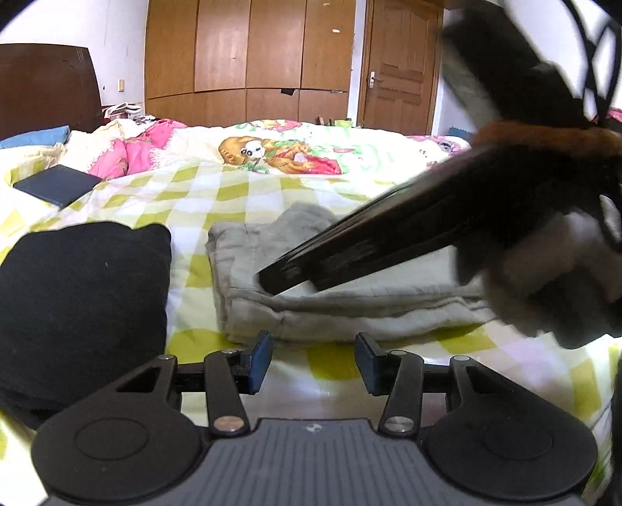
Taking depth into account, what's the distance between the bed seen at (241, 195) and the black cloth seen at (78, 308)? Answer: Roughly 32.9 centimetres
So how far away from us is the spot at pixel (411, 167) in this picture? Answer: Roughly 71.7 centimetres
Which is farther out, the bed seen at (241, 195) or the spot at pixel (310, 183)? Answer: The spot at pixel (310, 183)
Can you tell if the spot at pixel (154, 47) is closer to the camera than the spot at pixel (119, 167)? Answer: No
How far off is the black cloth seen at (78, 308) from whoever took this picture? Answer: Roughly 16.1 centimetres
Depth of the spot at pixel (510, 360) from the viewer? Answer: Roughly 19.3 centimetres
